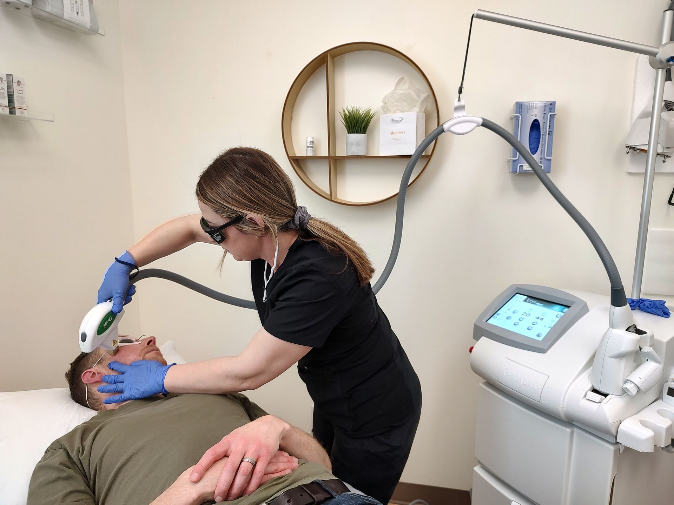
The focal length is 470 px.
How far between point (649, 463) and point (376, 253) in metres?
1.11

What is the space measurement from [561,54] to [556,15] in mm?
135

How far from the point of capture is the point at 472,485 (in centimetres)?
164

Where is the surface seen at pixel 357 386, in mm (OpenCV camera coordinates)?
(52, 341, 1193)

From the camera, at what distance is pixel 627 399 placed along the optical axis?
3.59 feet

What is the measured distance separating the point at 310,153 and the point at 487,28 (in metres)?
0.78

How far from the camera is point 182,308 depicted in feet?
7.21

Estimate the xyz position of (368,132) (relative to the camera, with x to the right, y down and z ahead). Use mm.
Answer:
(126, -478, 1854)

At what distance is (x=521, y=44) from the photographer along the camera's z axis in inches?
65.5

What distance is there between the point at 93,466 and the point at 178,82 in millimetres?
1569

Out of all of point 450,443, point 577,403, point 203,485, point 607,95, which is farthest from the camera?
point 450,443

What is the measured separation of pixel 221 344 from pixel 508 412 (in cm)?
133

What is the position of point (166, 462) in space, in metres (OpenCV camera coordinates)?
(-0.37, 0.46, 1.01)

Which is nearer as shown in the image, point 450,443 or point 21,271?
point 21,271

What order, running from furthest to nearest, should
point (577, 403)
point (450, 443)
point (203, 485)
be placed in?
point (450, 443) > point (577, 403) > point (203, 485)

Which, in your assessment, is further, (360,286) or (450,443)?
(450,443)

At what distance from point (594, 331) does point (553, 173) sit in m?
0.68

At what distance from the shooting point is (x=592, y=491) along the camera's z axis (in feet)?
3.69

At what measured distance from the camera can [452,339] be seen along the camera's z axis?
1903 mm

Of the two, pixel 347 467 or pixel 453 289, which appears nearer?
pixel 347 467

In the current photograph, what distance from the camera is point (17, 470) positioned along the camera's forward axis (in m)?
1.13

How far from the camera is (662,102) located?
139 cm

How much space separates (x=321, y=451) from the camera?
3.91 ft
